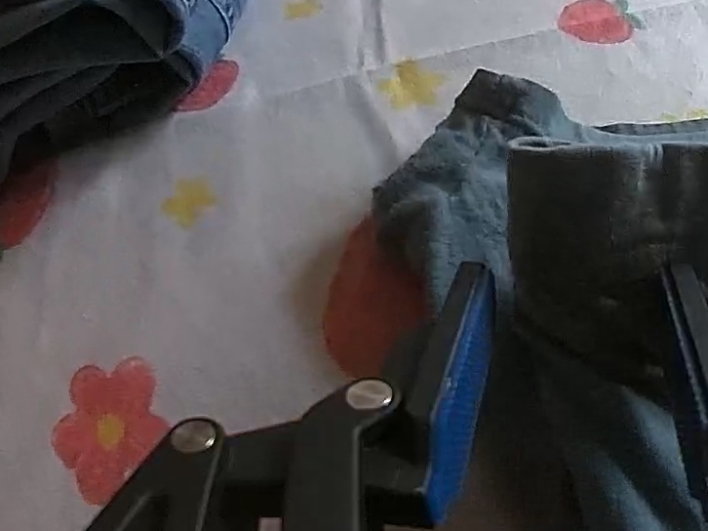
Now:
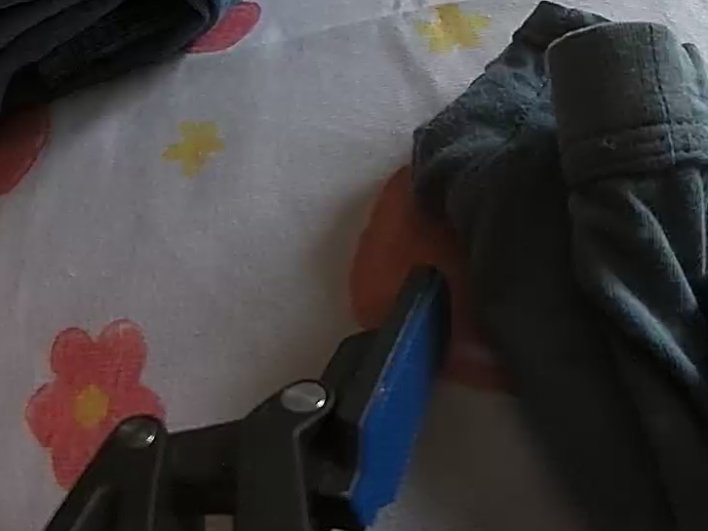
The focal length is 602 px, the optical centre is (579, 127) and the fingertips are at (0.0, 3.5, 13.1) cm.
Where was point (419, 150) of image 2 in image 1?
[377, 206]
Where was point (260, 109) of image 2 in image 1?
[243, 166]
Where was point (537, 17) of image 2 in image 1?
[475, 84]
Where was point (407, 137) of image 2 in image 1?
[368, 193]
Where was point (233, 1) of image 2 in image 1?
[214, 61]
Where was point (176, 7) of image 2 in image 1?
[163, 74]
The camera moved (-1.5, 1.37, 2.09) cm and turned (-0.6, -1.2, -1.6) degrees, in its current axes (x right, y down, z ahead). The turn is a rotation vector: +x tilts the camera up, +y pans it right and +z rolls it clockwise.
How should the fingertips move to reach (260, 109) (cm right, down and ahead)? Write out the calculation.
Match in image 1: (243, 166)
Lens distortion: too large to triangulate
Estimated depth ~ 16.2 cm
Right of the camera ~ -9.5 cm
Down from the camera ~ -0.5 cm
From the fingertips = (right, down, depth) - fingertips = (-9.5, -0.5, 16.2) - (0.0, 3.5, 13.1) = (-9.5, -4.0, 3.1) cm
Between the fingers? no
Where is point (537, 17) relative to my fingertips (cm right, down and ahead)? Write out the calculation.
Match in image 1: (475, 84)
Lens distortion: small
With the camera's turn undone = (475, 84) rotated by (0.6, 1.2, 1.6) degrees = (489, 75)
Parallax in y = 75 - 17 = 58 px
Pixels from centre = 75 - 127 = -52 px
Depth = (focal length * move down - pixels from centre * move ahead) / parallax = (602 * 1.37 - (-52) * 2.09) / 58 = (824.74 - (-108.68)) / 58 = 933.42 / 58 = 16.1 cm
Right of the camera = (x - centre x) * depth / focal length = (537 - 579) * 16.1 / 602 = -1.1 cm
Down from the camera = (y - centre y) * depth / focal length = (17 - 127) * 16.1 / 602 = -2.9 cm
From the fingertips = (right, down, depth) - fingertips = (-1.1, -2.9, 16.1) - (0.0, 3.5, 13.1) = (-1.1, -6.4, 3.0) cm
Between the fingers? no
